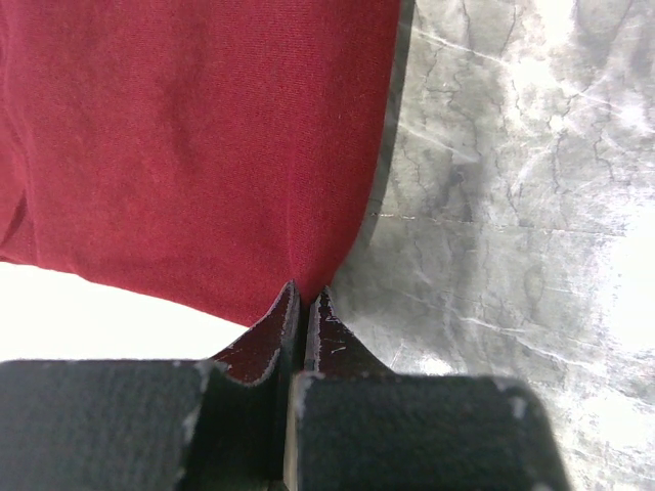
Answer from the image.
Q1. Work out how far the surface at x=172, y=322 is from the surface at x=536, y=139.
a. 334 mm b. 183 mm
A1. b.

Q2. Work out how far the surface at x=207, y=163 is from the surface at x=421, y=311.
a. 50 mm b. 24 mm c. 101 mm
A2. c.

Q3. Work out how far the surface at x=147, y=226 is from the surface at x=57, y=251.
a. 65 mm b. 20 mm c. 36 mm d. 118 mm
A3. a.

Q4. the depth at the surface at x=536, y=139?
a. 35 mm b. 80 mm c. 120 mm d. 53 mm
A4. c.

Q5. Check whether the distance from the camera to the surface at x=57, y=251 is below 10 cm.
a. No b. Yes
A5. a.

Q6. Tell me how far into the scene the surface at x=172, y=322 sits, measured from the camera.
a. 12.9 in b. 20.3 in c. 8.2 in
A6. c.

